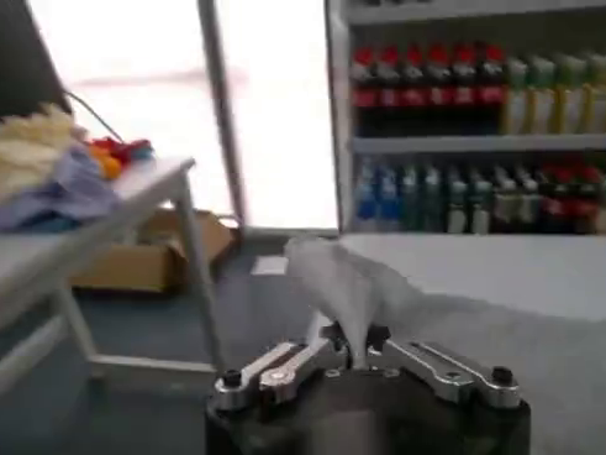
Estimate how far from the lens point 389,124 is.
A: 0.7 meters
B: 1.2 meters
B
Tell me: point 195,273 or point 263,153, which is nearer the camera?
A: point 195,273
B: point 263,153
A
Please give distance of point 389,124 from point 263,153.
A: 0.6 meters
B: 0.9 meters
B
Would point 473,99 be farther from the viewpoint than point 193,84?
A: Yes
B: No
B
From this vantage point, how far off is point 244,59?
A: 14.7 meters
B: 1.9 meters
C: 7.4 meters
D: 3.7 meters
B
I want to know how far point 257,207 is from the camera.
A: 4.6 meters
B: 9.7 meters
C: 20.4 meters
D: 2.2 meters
D
